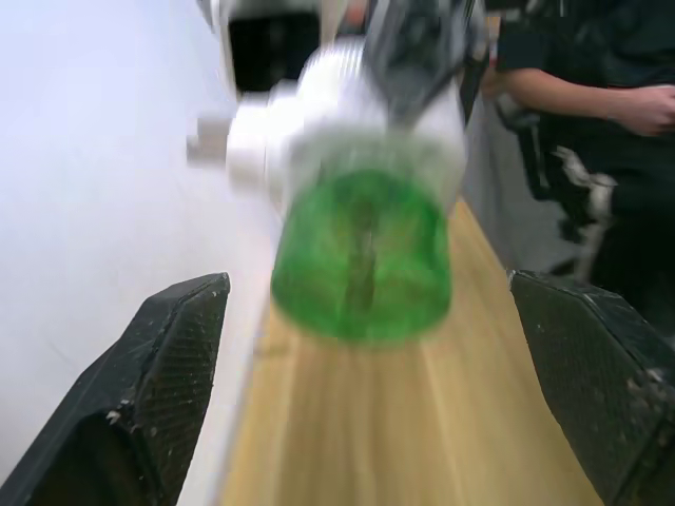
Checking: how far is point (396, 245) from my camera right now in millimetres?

99

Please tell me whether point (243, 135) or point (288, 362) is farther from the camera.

point (288, 362)

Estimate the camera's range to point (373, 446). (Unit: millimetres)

332

